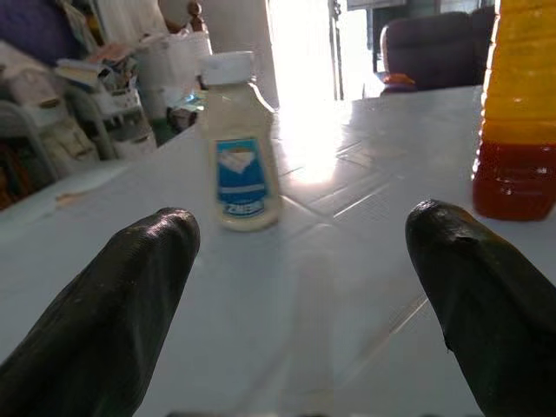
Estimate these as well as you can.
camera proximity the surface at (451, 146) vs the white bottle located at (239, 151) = The white bottle located at (239, 151).
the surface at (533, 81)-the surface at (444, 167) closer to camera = The surface at (533, 81).
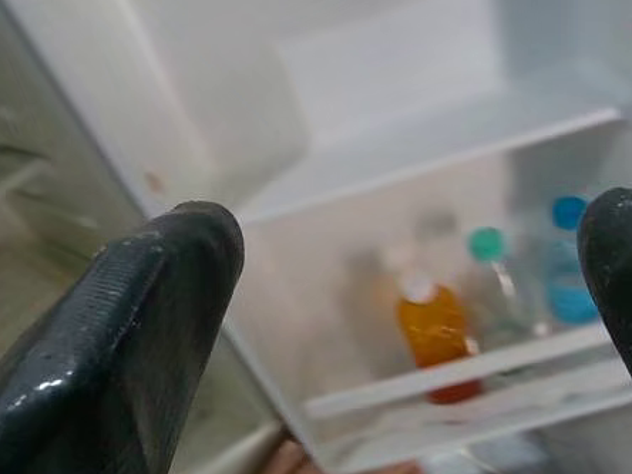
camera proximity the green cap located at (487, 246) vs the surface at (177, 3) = The surface at (177, 3).
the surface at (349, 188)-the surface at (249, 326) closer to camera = The surface at (349, 188).
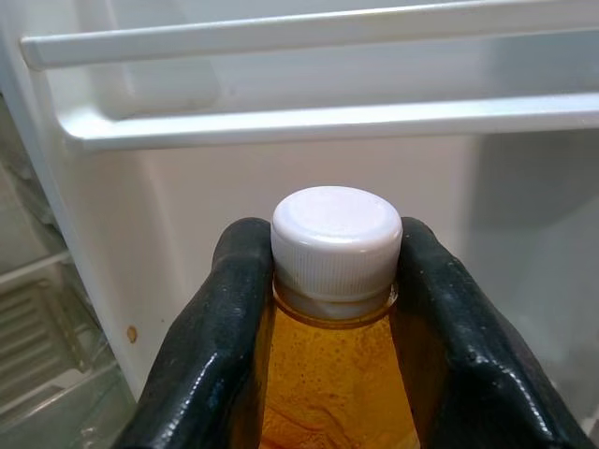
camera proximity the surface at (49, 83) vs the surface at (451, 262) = The surface at (451, 262).
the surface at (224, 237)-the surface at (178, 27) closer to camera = The surface at (224, 237).
